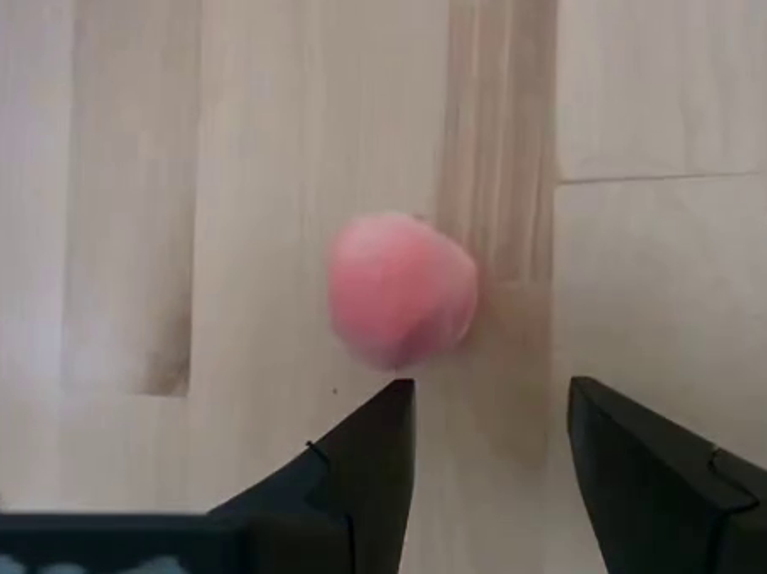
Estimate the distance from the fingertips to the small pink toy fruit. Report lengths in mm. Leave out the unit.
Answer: 29
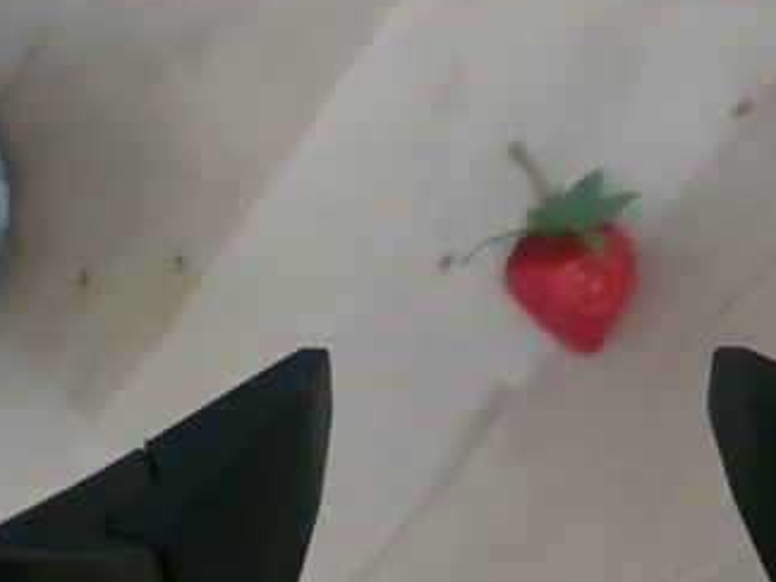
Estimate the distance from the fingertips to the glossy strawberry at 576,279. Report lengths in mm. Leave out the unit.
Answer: 73
